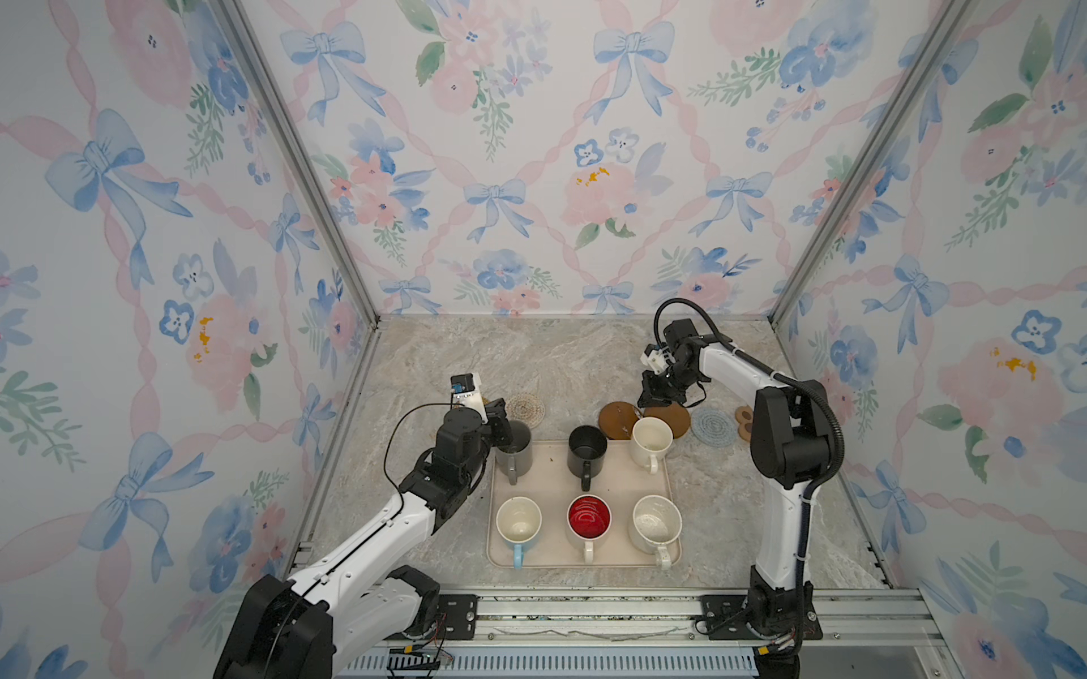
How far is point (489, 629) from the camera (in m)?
0.746
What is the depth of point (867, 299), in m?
0.919
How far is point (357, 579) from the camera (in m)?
0.462
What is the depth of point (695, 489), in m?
0.913
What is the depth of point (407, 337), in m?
1.190
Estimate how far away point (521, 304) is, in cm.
123.6
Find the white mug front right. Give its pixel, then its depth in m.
(656, 520), 0.853 m
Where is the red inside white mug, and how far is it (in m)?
(589, 516), 0.854 m
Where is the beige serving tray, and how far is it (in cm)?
(622, 482), 91.8 cm
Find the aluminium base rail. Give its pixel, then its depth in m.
(538, 635), 0.744 m
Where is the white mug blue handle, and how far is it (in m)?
(518, 520), 0.844 m
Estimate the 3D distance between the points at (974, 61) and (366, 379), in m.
1.364
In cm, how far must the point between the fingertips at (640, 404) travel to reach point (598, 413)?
10.2
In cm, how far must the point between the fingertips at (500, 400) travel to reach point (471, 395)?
11.5
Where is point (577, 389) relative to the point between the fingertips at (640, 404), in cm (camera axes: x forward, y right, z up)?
7.3, -14.4, 3.3
